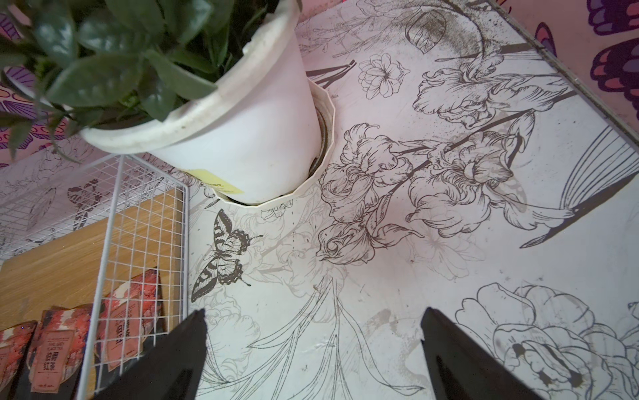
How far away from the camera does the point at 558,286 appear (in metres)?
0.157

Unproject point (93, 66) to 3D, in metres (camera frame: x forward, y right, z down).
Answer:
(0.068, -0.067, -0.036)

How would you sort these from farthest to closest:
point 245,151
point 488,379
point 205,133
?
1. point 245,151
2. point 205,133
3. point 488,379

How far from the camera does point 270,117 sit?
0.148 m

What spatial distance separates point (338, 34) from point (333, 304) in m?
0.317

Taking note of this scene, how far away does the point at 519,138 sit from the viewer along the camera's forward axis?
0.652ft

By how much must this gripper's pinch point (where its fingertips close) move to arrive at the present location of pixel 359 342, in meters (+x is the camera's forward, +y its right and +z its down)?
(0.082, 0.036, 0.057)

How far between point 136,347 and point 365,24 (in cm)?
42.8

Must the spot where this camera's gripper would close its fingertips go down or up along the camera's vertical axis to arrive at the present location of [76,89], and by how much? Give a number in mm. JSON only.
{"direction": "up", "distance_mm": 81}

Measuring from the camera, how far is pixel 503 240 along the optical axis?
175 mm

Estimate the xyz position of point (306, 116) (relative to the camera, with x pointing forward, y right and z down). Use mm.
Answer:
(189, -6, -63)

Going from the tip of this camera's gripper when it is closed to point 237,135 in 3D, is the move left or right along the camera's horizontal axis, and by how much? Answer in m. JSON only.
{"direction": "left", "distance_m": 0.049}

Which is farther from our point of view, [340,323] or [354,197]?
[354,197]

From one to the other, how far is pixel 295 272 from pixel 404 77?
0.756 feet

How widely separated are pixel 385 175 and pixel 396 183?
13 mm

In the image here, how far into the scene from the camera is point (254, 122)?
0.142 meters

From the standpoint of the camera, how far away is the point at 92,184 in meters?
0.342

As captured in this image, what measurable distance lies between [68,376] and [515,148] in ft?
1.516

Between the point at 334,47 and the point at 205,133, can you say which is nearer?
the point at 205,133

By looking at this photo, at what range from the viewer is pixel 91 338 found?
14.8cm

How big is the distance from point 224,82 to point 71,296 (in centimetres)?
32.2

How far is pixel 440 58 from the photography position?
9.89 inches

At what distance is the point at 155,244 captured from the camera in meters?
0.253

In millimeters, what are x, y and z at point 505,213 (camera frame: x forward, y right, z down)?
(181, 155, 13)

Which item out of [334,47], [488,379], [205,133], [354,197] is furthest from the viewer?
[334,47]

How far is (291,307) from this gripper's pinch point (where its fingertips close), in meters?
0.115
